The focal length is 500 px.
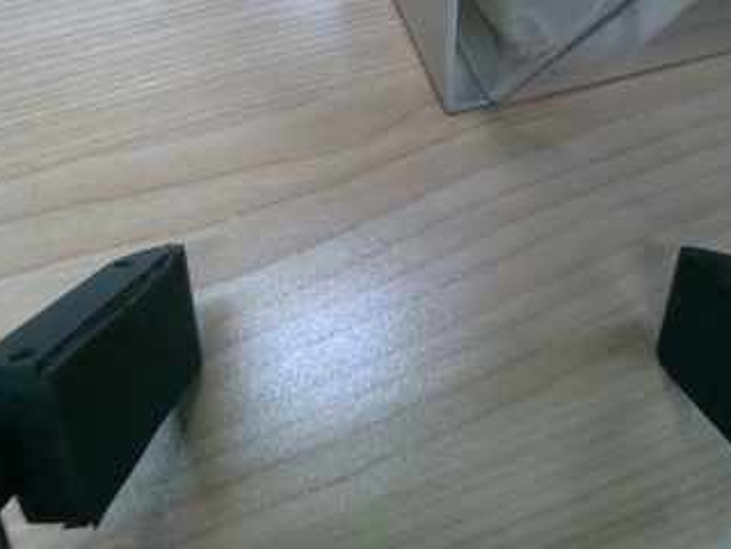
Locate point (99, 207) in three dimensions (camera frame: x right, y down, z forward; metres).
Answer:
(-0.059, -0.015, 0.114)

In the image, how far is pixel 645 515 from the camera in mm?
84

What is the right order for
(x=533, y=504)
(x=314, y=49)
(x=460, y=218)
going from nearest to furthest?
1. (x=533, y=504)
2. (x=460, y=218)
3. (x=314, y=49)

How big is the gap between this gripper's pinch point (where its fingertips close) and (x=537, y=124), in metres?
0.047

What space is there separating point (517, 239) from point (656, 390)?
41 millimetres

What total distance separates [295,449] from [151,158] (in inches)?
2.93

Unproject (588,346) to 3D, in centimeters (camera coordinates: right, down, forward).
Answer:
(4.5, 1.4, 9.7)

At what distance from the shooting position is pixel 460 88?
116 millimetres

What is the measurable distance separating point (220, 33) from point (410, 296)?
8.9 centimetres

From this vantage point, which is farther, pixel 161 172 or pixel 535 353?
pixel 161 172

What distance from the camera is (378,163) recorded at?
116 mm

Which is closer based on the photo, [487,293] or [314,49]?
[487,293]

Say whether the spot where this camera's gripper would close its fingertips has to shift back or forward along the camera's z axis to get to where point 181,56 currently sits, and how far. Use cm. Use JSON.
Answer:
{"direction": "forward", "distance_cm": 2.0}

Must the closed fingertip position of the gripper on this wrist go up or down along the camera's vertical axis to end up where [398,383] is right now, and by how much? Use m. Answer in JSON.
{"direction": "down", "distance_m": 0.019}

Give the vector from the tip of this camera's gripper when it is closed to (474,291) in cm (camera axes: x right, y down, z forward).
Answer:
(0.6, 0.2, -0.8)

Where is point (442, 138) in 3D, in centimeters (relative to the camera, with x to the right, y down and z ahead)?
(1.9, -3.3, 11.8)

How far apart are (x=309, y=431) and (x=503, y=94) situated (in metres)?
0.084

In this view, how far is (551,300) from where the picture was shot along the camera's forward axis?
0.331 ft

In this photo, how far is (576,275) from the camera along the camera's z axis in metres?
0.103

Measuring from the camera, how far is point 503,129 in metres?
0.118

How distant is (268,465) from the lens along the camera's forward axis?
91 mm

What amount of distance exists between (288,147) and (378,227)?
30 millimetres

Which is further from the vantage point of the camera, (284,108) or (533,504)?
(284,108)

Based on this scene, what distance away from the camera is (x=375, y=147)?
0.118m

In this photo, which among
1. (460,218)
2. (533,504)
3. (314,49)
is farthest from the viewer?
(314,49)

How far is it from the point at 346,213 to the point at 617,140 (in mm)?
68

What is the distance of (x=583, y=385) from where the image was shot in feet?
0.307
